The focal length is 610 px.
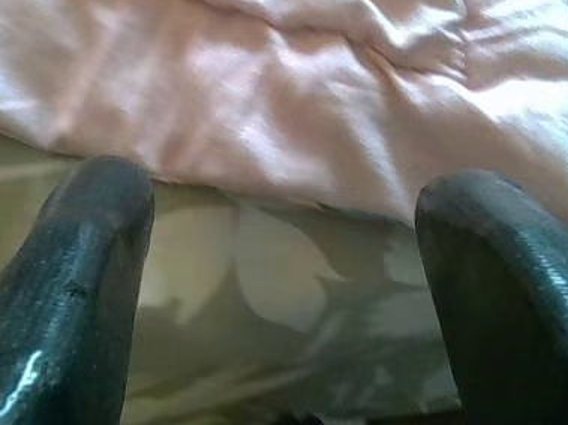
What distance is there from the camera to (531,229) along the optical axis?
0.075m

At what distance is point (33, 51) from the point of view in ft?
0.529

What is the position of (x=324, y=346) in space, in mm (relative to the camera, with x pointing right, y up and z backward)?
(14, -48, -224)

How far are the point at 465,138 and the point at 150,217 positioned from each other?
0.328 feet

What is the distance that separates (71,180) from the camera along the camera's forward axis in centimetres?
9.1

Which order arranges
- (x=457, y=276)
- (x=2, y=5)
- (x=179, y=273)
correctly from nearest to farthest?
(x=457, y=276) → (x=2, y=5) → (x=179, y=273)

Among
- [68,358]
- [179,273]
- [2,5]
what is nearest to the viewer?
[68,358]

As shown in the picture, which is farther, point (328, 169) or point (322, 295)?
point (322, 295)

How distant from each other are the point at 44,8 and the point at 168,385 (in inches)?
5.79

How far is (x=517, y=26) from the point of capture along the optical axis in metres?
0.172

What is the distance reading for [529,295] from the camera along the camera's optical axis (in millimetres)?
69

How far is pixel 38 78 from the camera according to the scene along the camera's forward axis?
0.532 ft

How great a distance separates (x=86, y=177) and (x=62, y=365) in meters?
0.041

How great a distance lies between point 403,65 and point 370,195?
1.48 inches

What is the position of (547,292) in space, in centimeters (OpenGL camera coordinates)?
(2.8, -0.8, -6.7)

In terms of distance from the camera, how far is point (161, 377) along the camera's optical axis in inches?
8.93

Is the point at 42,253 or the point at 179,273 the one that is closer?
the point at 42,253

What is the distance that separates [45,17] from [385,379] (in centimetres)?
24.1

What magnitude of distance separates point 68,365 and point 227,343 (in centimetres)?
15.1

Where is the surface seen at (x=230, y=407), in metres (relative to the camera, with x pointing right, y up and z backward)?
(-0.025, -0.088, -0.280)

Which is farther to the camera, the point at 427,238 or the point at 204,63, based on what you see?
the point at 204,63

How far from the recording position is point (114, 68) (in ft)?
0.543

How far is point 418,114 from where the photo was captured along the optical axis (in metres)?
0.167
